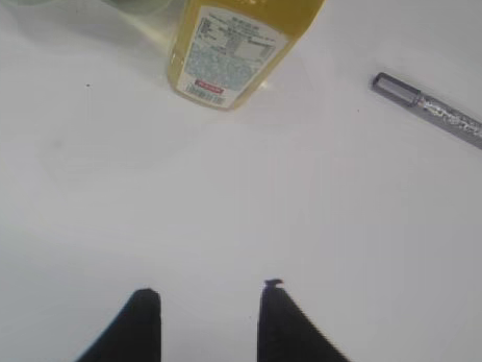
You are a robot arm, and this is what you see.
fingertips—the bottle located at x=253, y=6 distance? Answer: 15.1 cm
